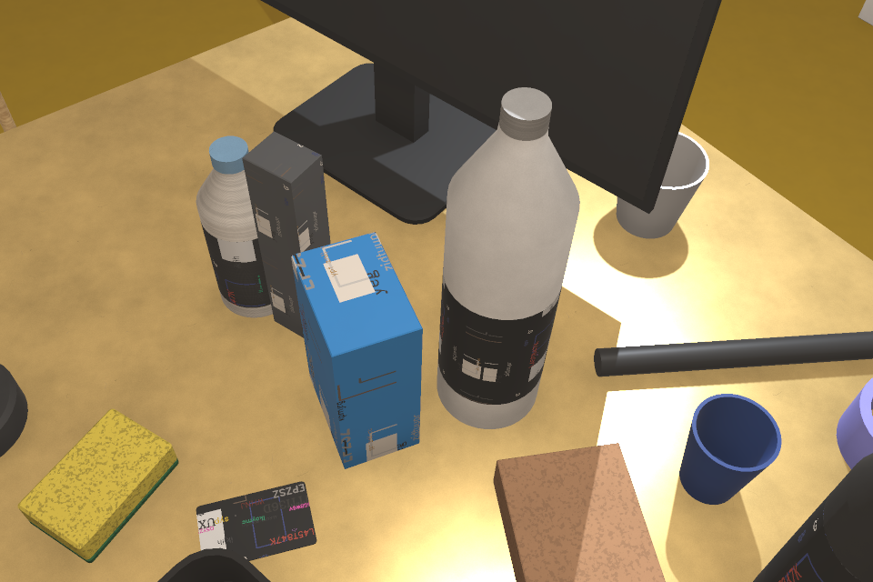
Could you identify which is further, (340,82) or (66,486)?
(340,82)

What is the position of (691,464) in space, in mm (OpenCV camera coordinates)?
(196, 133, 665)

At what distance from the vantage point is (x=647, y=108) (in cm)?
68.5

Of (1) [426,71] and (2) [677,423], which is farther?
(1) [426,71]

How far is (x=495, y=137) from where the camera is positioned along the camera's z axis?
0.532 meters

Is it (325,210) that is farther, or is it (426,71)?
(426,71)

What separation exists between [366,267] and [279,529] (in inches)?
8.57

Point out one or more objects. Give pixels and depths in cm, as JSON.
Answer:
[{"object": "cup", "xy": [730, 442], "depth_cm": 69.6}, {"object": "monitor", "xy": [482, 55], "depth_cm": 76.7}]

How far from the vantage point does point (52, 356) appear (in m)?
0.760

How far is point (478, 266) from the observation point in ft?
1.872

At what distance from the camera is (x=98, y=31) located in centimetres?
260.3

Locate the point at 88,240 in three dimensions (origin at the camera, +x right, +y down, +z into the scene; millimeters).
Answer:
(-340, -49, 845)

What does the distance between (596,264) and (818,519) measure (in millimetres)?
363

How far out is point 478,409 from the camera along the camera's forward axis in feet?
2.313

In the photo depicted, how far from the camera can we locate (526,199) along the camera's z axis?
533 millimetres

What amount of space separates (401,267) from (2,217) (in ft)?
1.318

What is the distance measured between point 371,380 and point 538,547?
172 millimetres

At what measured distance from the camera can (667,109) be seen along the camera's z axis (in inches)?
26.49
